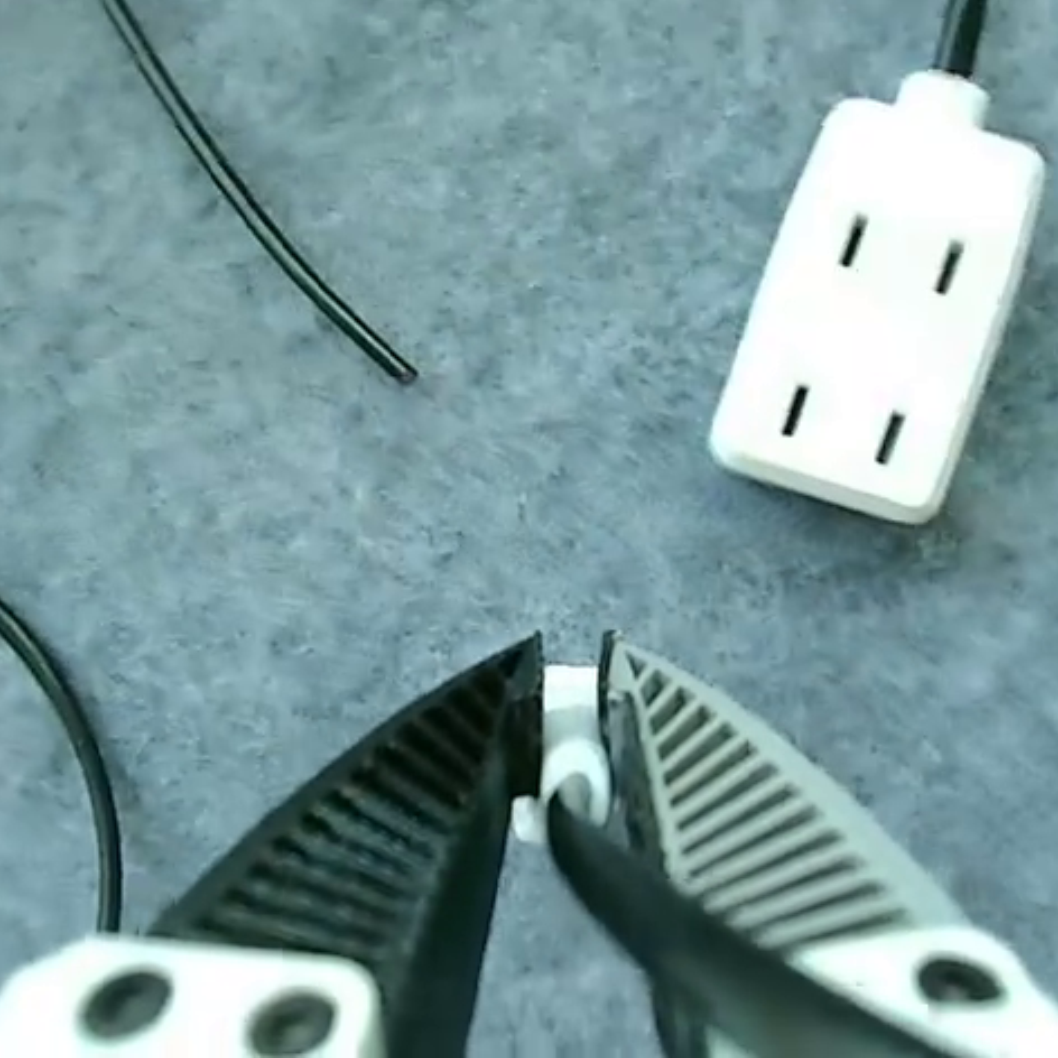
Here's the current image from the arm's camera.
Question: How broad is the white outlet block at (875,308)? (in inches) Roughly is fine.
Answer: 1in

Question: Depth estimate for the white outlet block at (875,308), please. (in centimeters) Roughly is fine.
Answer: 12cm

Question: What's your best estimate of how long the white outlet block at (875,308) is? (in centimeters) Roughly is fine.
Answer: 6cm

